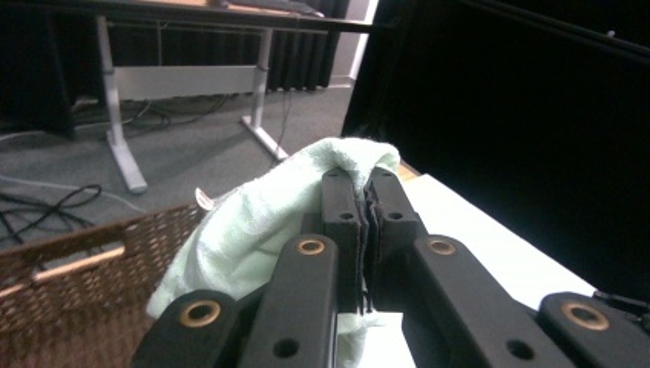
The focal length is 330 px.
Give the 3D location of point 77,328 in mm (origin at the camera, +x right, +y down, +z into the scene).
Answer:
(-275, 160, 366)

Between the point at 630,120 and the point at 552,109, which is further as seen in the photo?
the point at 552,109

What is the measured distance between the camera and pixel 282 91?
2.730 metres

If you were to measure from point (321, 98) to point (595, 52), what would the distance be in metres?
2.002

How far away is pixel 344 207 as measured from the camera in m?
0.085

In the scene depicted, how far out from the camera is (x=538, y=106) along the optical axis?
4.058 ft

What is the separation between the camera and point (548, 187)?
127.9 centimetres

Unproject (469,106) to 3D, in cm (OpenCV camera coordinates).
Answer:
(63.7, -34.3, 146.0)

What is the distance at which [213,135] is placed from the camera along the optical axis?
1.960 m

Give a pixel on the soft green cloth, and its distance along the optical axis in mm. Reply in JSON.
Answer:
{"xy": [261, 223], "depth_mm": 104}

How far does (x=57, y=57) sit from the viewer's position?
122.7 cm

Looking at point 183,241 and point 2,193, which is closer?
point 183,241

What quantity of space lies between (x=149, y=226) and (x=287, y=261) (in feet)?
1.222

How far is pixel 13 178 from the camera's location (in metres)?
1.373

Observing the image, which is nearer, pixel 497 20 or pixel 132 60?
pixel 497 20

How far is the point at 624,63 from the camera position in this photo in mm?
1013

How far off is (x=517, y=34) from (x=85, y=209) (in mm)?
1805

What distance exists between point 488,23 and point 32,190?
194.9cm
